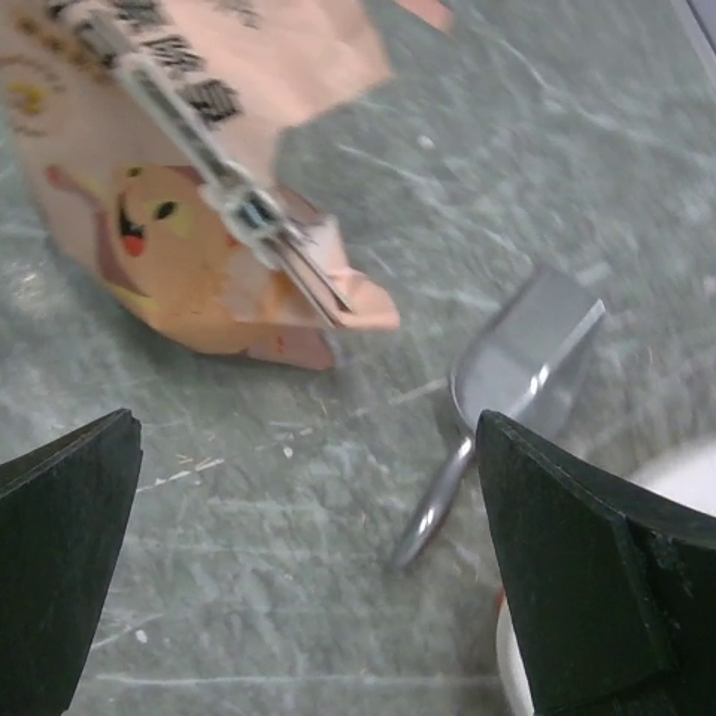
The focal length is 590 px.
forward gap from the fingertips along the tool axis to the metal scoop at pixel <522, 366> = 0.18 m
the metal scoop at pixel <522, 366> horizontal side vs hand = right
